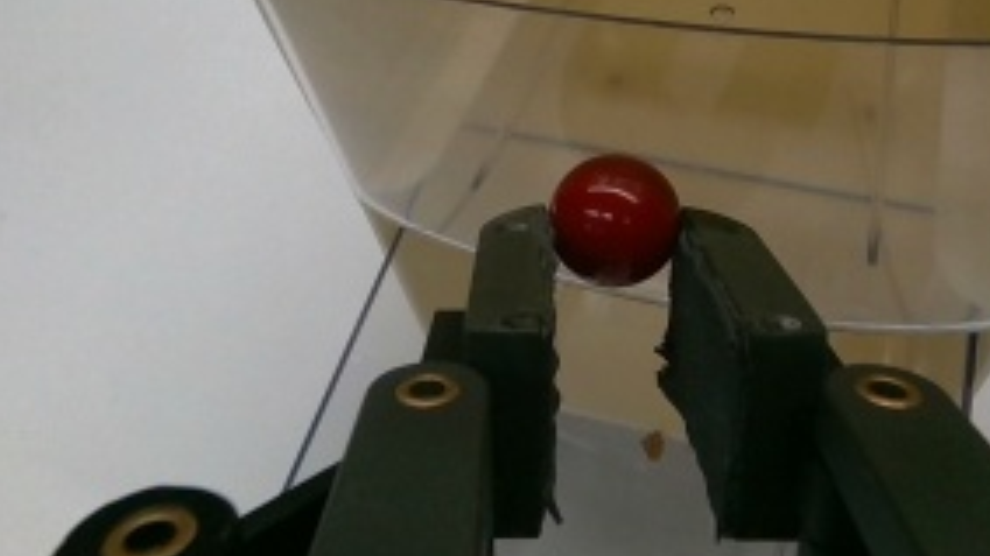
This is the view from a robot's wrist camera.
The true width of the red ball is 0.02m.
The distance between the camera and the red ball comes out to 0.10m.
